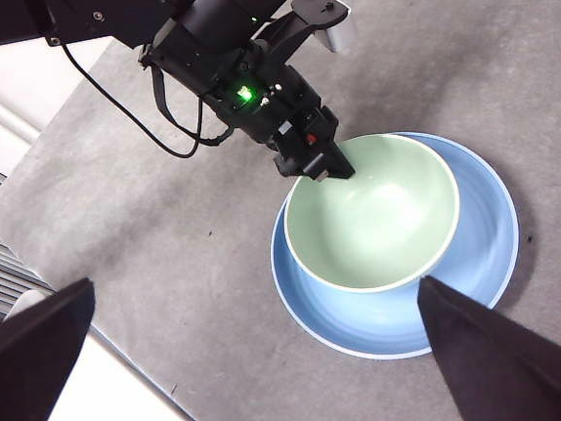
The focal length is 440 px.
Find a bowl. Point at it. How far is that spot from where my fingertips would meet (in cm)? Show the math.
Where the fingertips would meet: pixel (259, 291), depth ≈ 12.3 cm
Bowl: pixel (370, 211), depth ≈ 39.8 cm
Forward = object depth − fingertip depth = 39.8 − 12.3 = 27.5 cm
Right of the fingertips ≈ 10.3 cm
Down from the fingertips ≈ -0.6 cm
Distance = √(forward² + right² + down²) = √(27.5² + 10.3² + (-0.6)²) = 29.4 cm
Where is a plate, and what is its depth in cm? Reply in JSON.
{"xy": [483, 274], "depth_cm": 32.6}
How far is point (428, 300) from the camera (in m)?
0.115
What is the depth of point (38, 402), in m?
0.098
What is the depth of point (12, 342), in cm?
8.8
